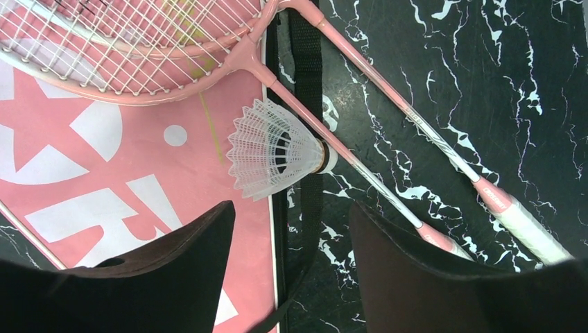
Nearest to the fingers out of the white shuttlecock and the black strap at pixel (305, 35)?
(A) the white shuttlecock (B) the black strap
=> A
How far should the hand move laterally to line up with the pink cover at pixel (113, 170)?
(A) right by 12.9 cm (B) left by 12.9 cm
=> B
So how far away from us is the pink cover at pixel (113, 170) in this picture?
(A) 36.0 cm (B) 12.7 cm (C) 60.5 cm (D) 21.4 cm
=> D
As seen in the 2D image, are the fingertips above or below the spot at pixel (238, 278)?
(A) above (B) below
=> A
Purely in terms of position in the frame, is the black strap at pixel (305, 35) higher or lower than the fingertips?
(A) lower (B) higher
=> B
